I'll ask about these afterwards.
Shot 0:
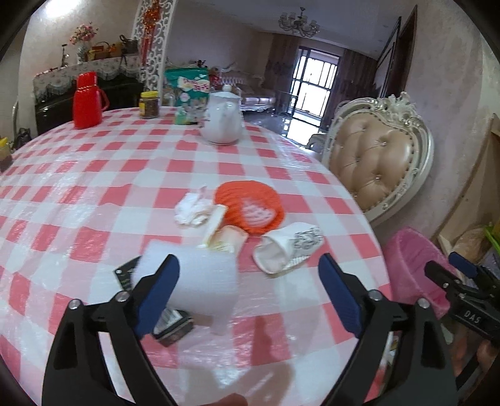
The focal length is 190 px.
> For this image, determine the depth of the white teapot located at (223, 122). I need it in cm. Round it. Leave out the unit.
45
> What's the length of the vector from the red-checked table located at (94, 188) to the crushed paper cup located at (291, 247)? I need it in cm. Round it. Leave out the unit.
37
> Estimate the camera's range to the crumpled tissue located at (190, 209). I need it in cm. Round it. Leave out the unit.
26
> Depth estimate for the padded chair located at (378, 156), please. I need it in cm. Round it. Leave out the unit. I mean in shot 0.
54
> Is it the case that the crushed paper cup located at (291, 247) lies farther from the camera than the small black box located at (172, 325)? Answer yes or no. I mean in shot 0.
Yes.
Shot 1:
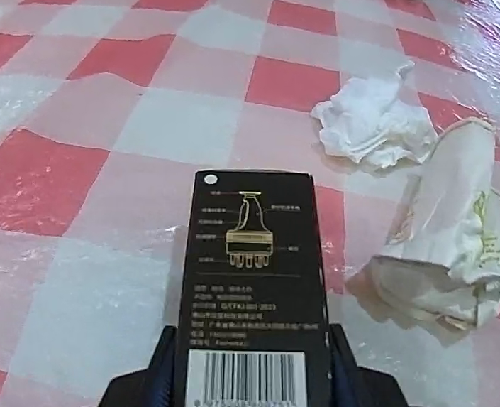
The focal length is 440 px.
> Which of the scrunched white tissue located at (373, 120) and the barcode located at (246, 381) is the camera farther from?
scrunched white tissue
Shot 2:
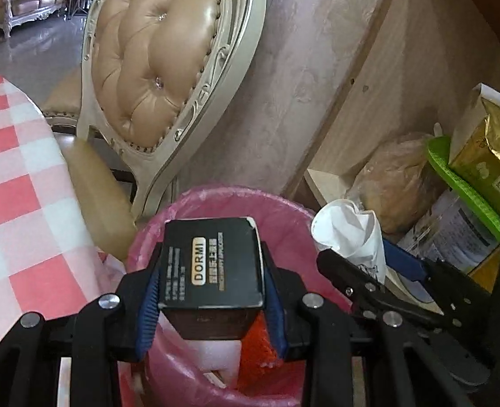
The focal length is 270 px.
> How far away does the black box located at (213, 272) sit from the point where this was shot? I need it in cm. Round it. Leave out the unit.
10
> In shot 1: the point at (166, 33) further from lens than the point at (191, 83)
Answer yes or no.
Yes.
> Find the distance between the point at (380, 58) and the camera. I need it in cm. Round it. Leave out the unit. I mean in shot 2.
26
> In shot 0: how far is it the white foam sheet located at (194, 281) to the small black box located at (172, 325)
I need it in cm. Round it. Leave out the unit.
5
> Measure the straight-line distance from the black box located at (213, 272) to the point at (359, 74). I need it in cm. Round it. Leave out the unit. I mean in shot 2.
29
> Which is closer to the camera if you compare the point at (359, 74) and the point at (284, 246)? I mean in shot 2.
point at (359, 74)
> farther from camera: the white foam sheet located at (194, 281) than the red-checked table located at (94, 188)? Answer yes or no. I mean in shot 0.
No.
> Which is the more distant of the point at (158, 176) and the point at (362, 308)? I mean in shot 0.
point at (158, 176)
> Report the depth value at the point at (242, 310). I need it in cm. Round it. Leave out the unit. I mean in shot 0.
19
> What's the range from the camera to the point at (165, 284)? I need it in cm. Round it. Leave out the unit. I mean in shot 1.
15
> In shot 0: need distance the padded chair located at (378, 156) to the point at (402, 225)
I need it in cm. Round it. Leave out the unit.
26
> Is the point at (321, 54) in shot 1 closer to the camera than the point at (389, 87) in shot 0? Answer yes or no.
Yes.
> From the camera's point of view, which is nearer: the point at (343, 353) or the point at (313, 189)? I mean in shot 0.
point at (343, 353)
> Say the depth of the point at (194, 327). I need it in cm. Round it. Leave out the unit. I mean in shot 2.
11
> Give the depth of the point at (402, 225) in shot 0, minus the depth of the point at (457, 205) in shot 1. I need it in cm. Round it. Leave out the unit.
37
